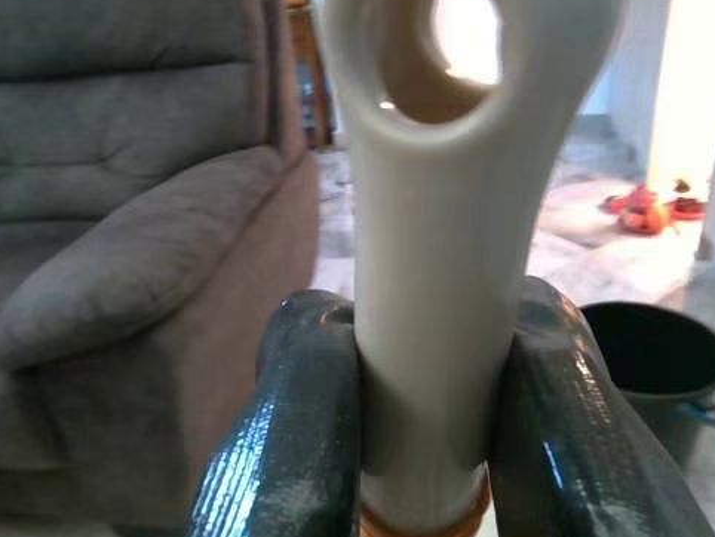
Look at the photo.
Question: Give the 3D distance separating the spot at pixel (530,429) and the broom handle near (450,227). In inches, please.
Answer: 1.0 inches

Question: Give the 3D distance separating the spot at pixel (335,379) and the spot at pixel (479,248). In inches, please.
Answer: 0.9 inches

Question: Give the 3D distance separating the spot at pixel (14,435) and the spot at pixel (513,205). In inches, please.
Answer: 39.5 inches

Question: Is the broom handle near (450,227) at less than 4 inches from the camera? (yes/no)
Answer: Yes

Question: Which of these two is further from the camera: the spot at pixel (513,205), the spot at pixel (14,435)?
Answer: The spot at pixel (14,435)

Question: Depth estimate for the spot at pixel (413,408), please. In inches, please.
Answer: 3.0 inches

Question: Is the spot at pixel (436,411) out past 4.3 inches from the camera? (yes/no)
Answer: No

